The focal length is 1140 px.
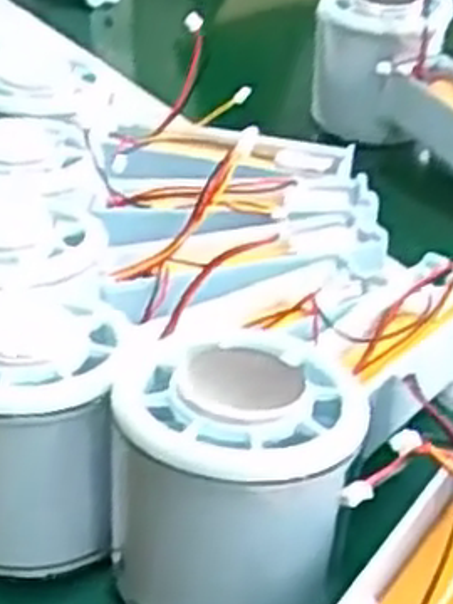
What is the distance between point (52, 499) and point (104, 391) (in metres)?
0.034

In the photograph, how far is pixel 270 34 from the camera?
937mm

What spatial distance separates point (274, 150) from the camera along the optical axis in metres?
0.435

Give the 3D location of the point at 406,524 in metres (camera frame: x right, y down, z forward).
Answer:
(0.041, 0.050, 0.258)

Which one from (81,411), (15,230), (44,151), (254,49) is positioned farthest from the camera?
(254,49)

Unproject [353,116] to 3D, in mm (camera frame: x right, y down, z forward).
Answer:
(57, -83, 530)

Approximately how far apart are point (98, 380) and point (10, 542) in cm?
5.2

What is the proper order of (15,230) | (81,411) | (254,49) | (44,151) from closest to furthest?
1. (81,411)
2. (15,230)
3. (44,151)
4. (254,49)

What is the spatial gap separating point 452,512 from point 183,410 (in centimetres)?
6.6

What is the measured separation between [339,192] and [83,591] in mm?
181

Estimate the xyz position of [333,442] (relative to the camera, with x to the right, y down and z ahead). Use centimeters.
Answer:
(2.3, 3.0, 24.6)

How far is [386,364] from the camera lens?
0.299m

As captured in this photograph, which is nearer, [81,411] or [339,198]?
[81,411]

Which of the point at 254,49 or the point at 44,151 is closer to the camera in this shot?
the point at 44,151

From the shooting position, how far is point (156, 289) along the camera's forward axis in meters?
0.345

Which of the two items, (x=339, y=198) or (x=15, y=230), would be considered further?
(x=339, y=198)

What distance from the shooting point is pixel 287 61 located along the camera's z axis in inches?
37.53

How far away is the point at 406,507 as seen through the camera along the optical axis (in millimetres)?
262

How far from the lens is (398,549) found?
25.4cm

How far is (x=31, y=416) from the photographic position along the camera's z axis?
259mm

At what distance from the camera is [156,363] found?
270 millimetres

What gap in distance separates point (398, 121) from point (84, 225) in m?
0.221

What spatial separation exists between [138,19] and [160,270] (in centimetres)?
100.4
